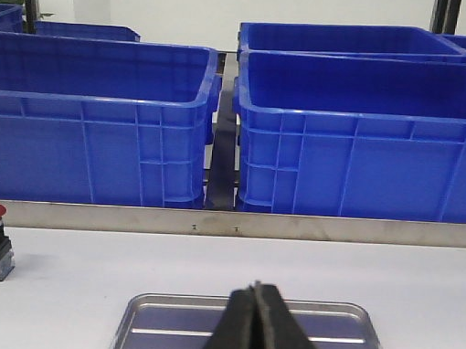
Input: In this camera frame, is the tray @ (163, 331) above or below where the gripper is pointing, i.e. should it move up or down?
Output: down
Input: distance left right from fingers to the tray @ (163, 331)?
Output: left: 7.9 cm
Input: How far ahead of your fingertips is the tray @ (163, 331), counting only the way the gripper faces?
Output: 24.2 cm
